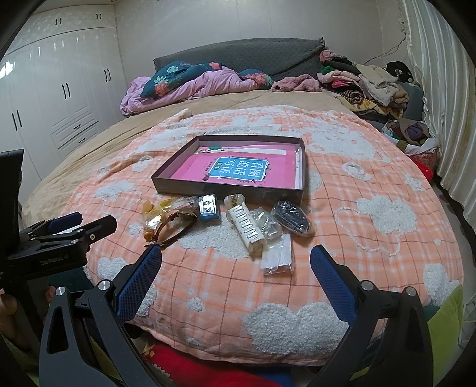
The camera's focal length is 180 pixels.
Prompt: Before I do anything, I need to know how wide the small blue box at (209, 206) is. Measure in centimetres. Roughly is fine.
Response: 3 centimetres

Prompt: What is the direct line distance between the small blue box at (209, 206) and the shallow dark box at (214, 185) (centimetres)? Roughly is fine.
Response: 4 centimetres

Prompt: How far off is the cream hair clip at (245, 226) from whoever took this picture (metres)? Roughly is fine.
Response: 0.25 metres

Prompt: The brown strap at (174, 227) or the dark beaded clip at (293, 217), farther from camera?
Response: the brown strap

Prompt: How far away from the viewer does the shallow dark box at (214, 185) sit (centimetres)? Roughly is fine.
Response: 32 centimetres

